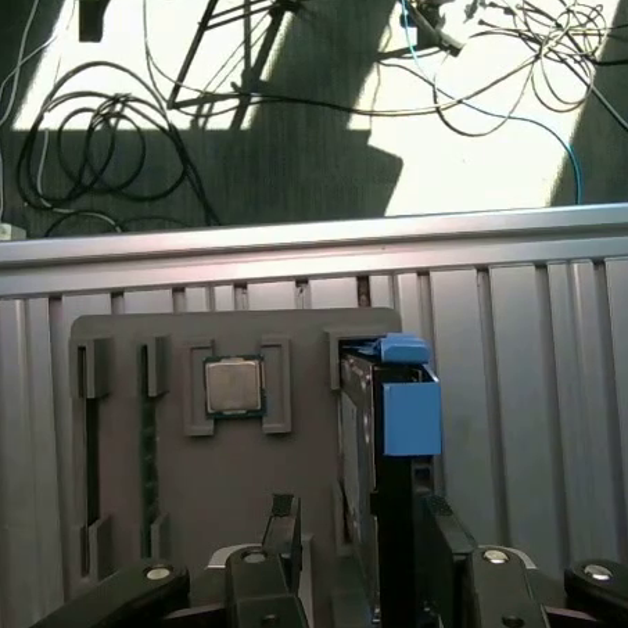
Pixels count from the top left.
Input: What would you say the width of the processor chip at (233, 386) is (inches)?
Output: I'd estimate 1.4 in.
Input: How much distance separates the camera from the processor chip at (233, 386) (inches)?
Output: 13.1 in, roughly.
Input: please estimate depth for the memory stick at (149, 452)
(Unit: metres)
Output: Roughly 0.326 m from the viewpoint.
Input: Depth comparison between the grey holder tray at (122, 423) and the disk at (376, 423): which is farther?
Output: I think the grey holder tray.
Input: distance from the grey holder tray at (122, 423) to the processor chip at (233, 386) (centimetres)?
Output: Straight line: 7.5 cm.
